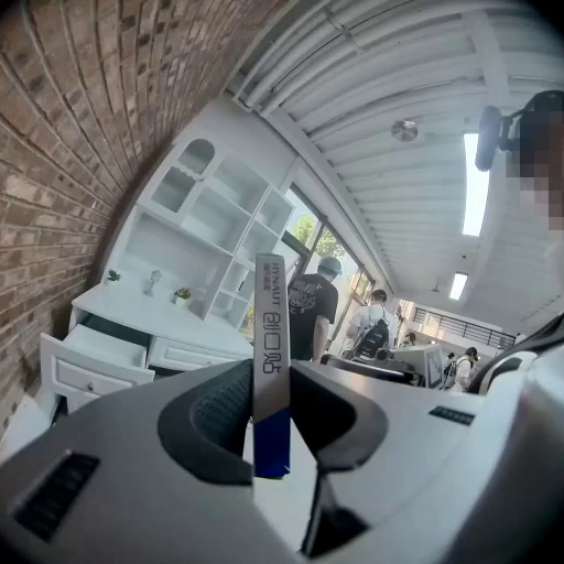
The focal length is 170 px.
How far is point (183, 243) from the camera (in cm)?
122.2
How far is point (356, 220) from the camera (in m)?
2.346
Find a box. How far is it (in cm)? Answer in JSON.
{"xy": [269, 331], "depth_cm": 10.1}
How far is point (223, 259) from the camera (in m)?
1.284
